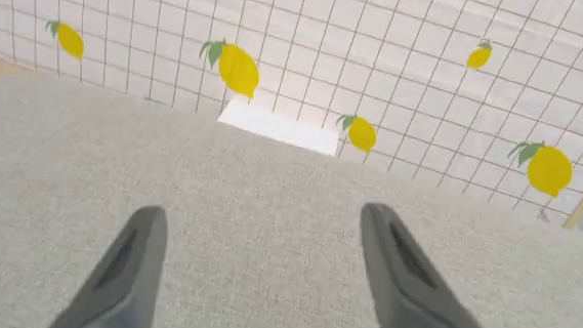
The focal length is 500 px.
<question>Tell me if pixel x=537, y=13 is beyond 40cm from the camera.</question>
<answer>Yes</answer>
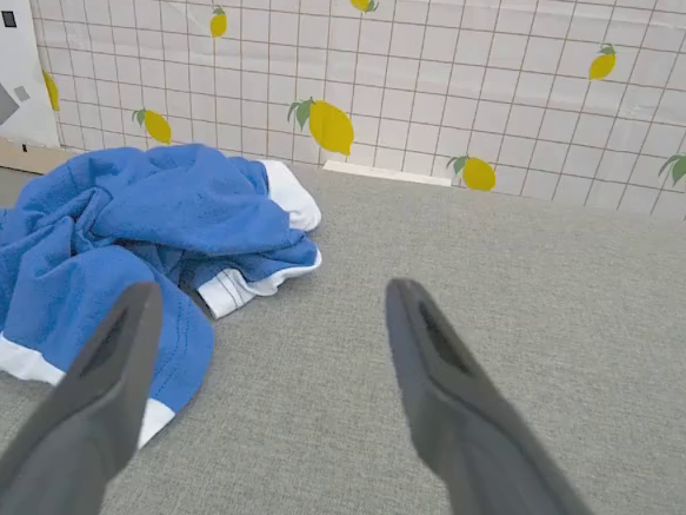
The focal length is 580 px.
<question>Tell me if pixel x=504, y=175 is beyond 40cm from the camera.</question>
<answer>Yes</answer>
